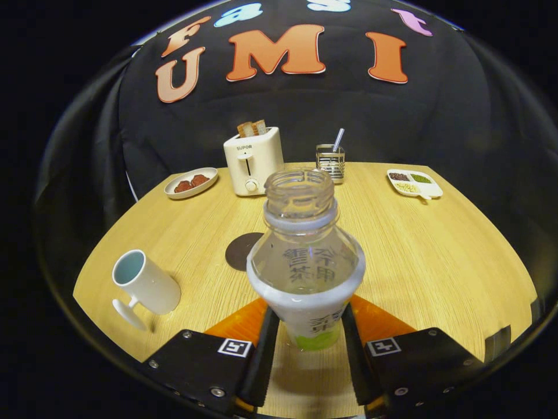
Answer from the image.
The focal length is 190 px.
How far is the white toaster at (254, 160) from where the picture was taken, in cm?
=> Roughly 42.6cm.
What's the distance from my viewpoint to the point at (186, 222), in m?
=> Maybe 0.410m.
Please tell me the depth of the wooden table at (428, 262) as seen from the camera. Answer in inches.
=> 8.5in or so.
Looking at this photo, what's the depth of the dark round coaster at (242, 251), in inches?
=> I'd estimate 11.6in.
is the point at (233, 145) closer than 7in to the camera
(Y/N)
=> N
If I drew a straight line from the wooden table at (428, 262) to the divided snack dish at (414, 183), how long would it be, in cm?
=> Just about 29.1cm.
